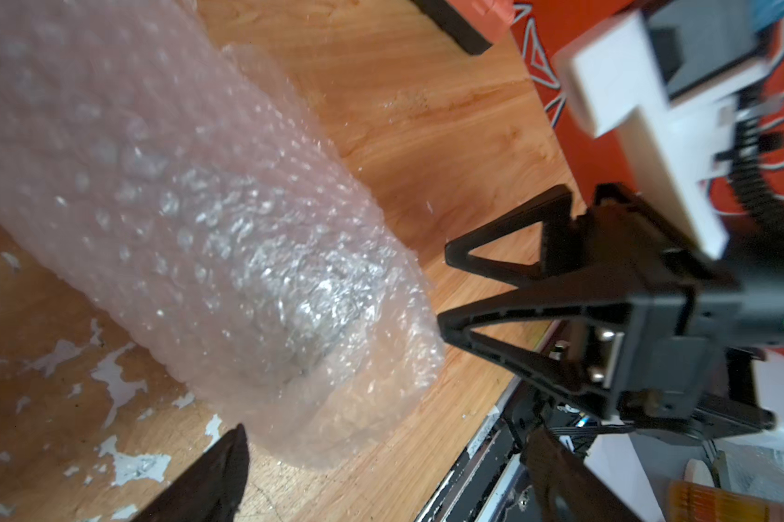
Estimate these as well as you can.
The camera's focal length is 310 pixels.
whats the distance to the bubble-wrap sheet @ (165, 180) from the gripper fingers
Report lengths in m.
about 0.103 m
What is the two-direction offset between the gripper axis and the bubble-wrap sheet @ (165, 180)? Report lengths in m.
left 0.069 m, up 0.068 m
